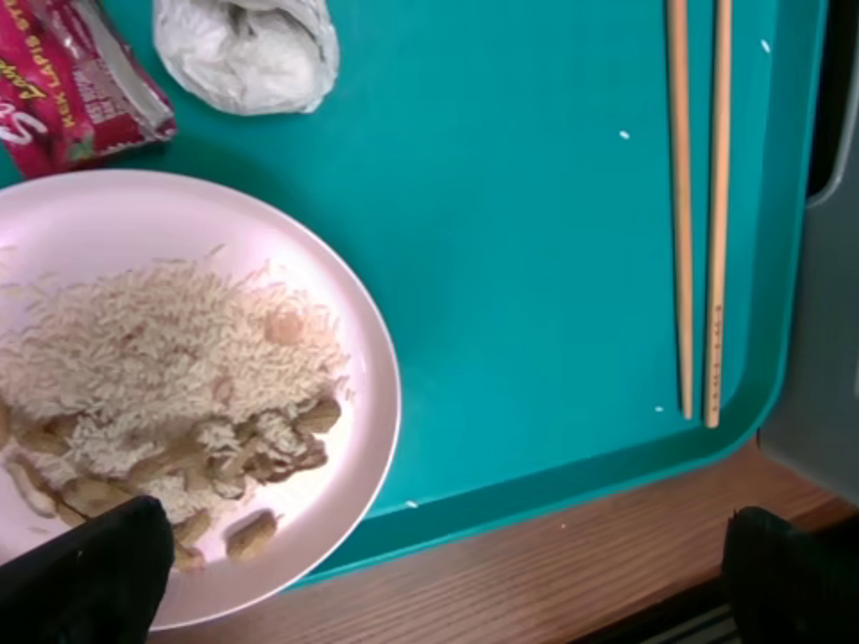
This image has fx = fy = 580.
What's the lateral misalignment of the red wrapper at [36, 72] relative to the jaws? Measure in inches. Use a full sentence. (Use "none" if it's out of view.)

The side-to-side move that centers the gripper on the red wrapper at [36, 72] is 5.1 inches to the left.

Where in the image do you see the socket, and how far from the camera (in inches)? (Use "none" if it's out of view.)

none

